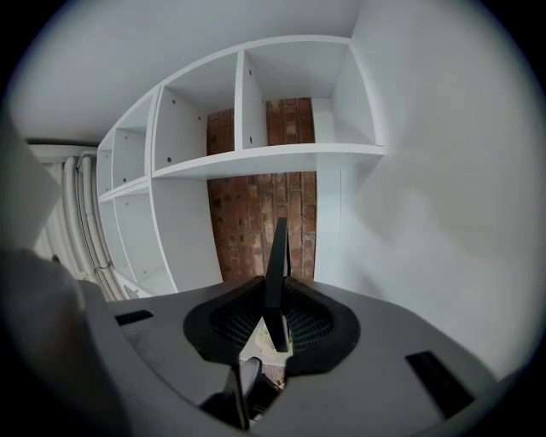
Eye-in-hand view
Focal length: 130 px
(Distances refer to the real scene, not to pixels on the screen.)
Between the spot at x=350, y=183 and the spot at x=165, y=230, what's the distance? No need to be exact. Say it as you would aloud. Five hundred thirty-seven millimetres
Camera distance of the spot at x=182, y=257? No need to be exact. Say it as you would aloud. Three hundred fifty-one millimetres
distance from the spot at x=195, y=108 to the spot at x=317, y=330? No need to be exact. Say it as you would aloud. Six hundred twelve millimetres
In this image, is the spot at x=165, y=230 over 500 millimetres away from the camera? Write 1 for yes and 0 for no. 0
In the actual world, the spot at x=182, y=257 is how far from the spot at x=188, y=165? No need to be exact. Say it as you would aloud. Two hundred ninety-four millimetres
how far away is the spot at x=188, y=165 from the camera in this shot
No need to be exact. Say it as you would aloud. Two hundred twenty-six millimetres
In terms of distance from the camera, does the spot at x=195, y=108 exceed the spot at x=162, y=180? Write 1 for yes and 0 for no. 1
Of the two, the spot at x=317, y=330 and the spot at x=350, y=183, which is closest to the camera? The spot at x=317, y=330
